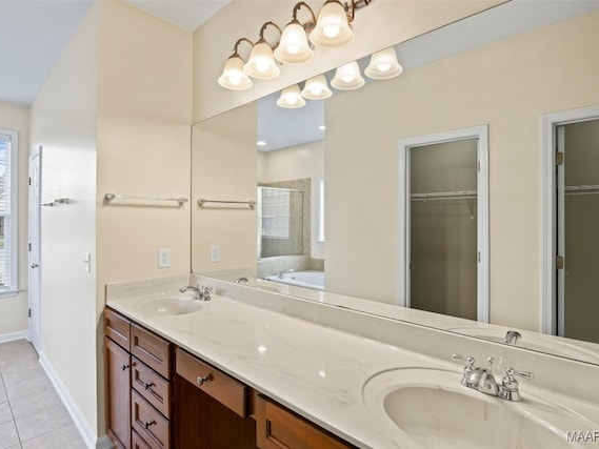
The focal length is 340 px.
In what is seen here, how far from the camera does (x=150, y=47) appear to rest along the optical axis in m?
2.18

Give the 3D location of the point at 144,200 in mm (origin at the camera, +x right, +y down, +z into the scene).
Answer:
(-978, -153, 2154)

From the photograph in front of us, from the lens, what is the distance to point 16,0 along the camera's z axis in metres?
2.00

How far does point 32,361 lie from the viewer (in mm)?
3246

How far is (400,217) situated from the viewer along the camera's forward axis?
137 cm

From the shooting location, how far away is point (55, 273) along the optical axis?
8.90 ft

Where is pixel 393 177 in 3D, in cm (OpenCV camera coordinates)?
(38, -19, 138)

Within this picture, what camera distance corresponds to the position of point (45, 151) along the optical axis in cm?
304

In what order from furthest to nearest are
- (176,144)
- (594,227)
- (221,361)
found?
(176,144), (221,361), (594,227)

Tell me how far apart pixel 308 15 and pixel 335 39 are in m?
0.29

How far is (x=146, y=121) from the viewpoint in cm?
216

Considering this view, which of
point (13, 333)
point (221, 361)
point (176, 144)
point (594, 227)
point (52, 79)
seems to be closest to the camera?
point (594, 227)

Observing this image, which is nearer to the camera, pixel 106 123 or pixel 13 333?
pixel 106 123

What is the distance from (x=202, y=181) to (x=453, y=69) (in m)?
1.73

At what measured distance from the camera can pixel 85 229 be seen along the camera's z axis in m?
2.09

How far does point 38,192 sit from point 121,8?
7.02ft

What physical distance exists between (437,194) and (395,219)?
0.19 m

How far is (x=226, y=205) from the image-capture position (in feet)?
7.70

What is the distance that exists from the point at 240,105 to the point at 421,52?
1141mm

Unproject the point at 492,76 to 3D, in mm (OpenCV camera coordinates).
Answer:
(619, -478, 1106)

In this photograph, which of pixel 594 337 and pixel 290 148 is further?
pixel 290 148

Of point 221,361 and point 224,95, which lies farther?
point 224,95

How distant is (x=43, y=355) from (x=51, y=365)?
1.08 ft
